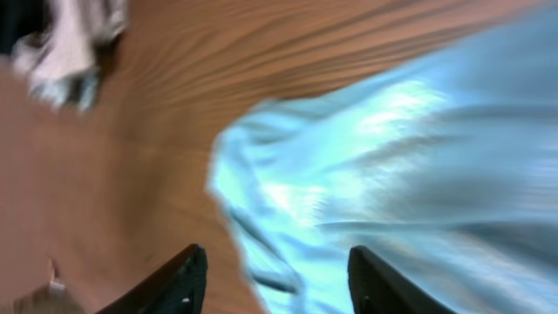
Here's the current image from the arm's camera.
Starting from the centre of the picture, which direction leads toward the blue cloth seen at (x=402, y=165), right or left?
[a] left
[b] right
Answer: [b] right
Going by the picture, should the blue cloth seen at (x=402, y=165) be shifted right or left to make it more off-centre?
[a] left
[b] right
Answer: [b] right
